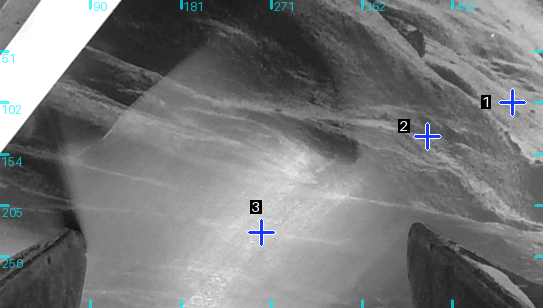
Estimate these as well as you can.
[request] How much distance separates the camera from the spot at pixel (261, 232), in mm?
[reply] 168mm.
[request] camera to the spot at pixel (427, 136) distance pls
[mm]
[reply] 168mm.
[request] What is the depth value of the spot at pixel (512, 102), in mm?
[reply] 170mm.
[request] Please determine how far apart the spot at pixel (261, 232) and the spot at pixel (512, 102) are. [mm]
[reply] 84mm.
